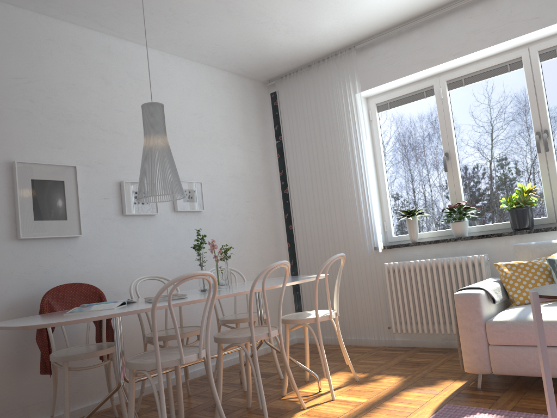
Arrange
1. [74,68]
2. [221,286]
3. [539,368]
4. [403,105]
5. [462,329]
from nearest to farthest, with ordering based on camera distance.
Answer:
[539,368]
[462,329]
[221,286]
[74,68]
[403,105]

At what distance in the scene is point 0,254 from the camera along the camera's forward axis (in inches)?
122

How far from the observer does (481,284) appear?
3144 millimetres

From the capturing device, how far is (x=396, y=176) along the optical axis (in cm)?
475

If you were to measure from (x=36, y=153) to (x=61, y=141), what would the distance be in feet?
0.71

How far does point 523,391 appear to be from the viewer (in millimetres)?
2831

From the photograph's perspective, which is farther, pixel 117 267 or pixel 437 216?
pixel 437 216

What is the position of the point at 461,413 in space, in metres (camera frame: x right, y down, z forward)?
(0.97, 1.04, 2.56)

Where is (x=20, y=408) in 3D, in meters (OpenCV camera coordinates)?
(-1.64, 1.22, 3.08)

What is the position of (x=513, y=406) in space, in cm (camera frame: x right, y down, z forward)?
(127, 102, 260)

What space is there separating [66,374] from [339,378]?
1.88 metres

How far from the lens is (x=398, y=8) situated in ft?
13.4

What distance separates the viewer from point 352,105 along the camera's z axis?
15.4 ft

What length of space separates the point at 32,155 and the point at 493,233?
139 inches

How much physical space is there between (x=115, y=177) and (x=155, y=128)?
1.10 m

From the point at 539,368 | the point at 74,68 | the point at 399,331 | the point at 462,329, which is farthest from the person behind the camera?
the point at 399,331

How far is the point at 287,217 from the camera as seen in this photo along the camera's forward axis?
533 centimetres

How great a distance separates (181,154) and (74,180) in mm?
1099

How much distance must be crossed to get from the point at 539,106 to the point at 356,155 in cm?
158

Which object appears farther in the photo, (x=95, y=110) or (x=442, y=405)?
(x=95, y=110)

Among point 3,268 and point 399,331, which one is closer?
point 3,268

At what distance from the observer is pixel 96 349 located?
115 inches

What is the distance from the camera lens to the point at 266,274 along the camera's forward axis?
273cm
